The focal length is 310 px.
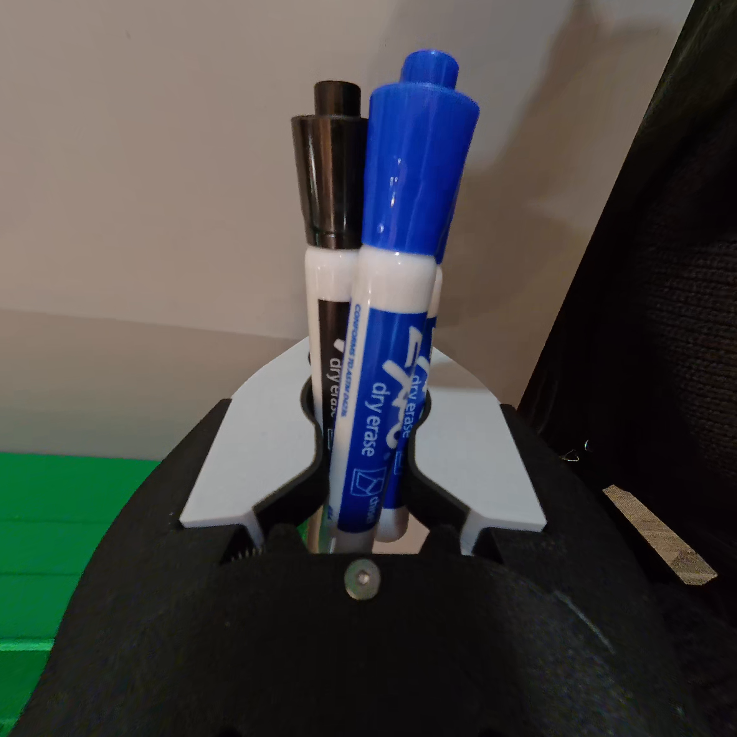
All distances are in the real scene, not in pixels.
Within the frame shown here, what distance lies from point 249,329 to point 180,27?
4.65 inches

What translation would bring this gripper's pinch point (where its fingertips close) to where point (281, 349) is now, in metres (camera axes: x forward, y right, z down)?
(0.026, -0.046, -0.002)

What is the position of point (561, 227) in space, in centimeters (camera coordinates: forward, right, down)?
(15.5, 9.7, -7.1)

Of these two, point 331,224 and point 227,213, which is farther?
point 227,213

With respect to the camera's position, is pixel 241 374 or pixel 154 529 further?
pixel 241 374

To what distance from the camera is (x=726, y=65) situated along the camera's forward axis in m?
0.162

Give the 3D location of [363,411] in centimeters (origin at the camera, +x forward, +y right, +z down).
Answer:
(7.0, -0.1, 1.0)

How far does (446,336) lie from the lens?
0.574 feet

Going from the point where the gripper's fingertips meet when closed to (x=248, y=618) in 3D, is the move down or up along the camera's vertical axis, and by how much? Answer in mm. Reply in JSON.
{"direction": "down", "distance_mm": 46}

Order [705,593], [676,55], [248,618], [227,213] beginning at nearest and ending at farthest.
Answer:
[248,618], [227,213], [676,55], [705,593]

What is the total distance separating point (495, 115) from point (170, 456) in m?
0.178

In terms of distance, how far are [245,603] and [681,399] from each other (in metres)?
0.236

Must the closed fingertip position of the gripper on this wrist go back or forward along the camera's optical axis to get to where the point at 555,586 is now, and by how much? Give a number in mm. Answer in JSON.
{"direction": "back", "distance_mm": 92}

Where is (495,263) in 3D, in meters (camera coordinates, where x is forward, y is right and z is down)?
(0.161, 0.066, -0.054)

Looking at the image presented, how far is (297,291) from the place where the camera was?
15.9 cm

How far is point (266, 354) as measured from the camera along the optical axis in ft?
0.563

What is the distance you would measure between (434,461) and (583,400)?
0.222 meters

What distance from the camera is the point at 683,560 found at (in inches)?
50.20

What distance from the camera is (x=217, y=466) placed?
7.3 centimetres

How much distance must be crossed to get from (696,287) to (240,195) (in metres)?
0.235

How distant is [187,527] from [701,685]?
0.271 meters

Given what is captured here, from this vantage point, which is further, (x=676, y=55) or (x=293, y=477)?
(x=676, y=55)

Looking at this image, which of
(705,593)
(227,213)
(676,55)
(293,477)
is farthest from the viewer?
(705,593)

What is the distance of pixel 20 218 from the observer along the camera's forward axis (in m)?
0.137

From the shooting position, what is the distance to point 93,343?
0.161 m

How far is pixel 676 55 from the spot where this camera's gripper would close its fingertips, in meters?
0.228

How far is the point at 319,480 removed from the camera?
0.075 meters
